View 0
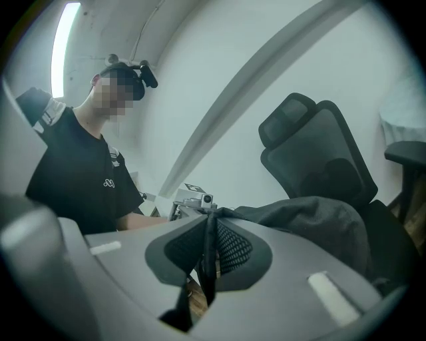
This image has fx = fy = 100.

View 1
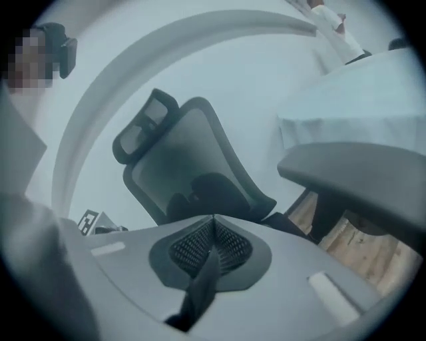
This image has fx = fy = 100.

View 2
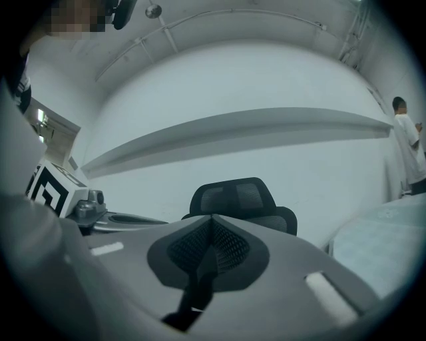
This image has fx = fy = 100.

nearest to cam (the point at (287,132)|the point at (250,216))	the point at (250,216)
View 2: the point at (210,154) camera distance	622 millimetres
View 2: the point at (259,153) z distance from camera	573 millimetres
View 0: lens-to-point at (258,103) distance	623 millimetres
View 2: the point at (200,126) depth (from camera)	566 millimetres
